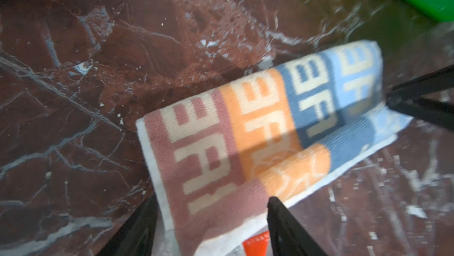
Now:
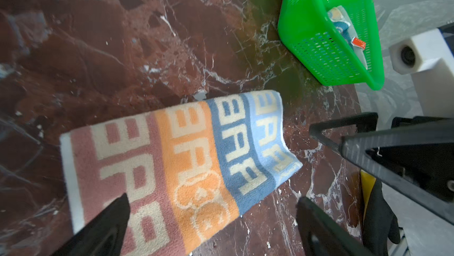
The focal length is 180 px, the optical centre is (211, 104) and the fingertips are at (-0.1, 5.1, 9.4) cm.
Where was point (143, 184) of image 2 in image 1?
[218, 165]
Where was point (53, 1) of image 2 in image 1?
out of view
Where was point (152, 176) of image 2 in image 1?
[226, 157]
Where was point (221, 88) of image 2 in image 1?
[290, 51]
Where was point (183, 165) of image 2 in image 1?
[258, 144]
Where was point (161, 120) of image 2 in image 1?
[228, 96]
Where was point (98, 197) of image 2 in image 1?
[176, 179]
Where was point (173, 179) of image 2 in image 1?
[248, 159]
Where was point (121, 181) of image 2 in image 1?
[196, 163]
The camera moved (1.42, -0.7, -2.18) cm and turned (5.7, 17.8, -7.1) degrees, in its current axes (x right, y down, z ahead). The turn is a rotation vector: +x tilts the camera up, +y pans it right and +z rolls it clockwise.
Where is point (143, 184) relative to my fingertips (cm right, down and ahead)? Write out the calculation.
Same point in image 1: (218, 165)
Lens distortion: small
Corrected for the turn = (218, 165) rotated by (-5.7, -17.8, 7.1) degrees = (150, 186)
Disparity in x = 150 - 143 = 7 px, too small to triangulate
Estimated depth: about 15.9 cm
Right of the camera: about -6.0 cm
Down from the camera: about 6.5 cm
Offset = (right, down, depth) - fingertips = (-6.0, 6.5, 15.9) - (-0.1, 5.1, 9.4) = (-5.9, 1.4, 6.5) cm
Between the fingers? no
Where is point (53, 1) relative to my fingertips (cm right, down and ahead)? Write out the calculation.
Same point in image 1: out of view, so can't triangulate
Estimated depth: about 16.3 cm
Right of the camera: about -14.3 cm
Down from the camera: about -8.7 cm
Offset = (right, down, depth) - fingertips = (-14.3, -8.7, 16.3) - (-0.1, 5.1, 9.4) = (-14.2, -13.8, 6.9) cm
Between the fingers? no
